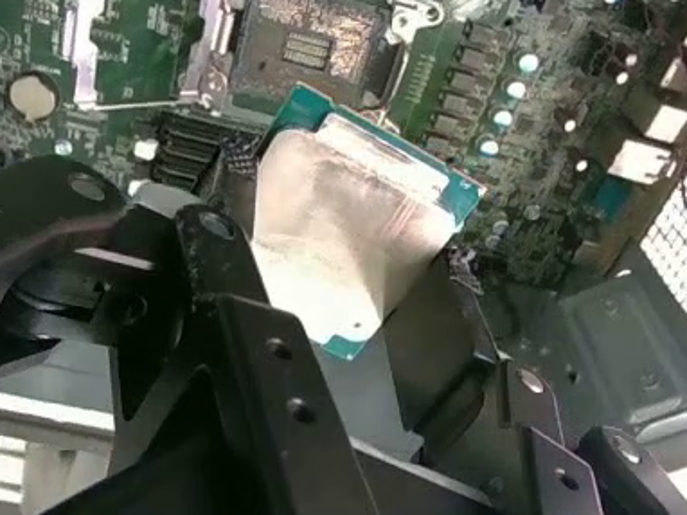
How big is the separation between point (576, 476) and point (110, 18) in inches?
10.72

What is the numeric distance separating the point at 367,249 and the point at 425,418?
38mm

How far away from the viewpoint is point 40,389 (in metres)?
0.222

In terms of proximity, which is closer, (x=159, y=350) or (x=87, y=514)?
(x=87, y=514)

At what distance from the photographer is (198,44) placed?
29.5 centimetres

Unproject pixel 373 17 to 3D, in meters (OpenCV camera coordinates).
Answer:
(0.012, -0.100, 0.300)

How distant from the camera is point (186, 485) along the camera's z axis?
0.231 feet

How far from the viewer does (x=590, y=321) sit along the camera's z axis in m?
0.314

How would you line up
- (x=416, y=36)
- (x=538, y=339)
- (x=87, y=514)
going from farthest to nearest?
(x=538, y=339) → (x=416, y=36) → (x=87, y=514)

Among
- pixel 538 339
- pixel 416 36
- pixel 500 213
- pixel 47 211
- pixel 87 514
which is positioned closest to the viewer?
pixel 87 514

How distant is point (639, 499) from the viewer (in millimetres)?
104

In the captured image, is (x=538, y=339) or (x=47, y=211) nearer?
(x=47, y=211)

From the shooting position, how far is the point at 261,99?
12.51 inches

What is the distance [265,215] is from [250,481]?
0.081m

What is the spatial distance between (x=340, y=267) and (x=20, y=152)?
239mm

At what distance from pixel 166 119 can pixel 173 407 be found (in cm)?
25.1

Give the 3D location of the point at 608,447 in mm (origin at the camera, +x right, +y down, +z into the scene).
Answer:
(40, 29, 112)

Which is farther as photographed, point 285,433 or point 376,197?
point 376,197

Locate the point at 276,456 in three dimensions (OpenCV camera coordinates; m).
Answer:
(-0.007, 0.020, 0.069)

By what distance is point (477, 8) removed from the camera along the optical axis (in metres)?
0.303

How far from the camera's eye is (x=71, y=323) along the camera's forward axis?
0.326ft

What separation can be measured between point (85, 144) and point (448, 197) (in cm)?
23.6

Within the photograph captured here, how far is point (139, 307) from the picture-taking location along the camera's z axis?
10.7 cm
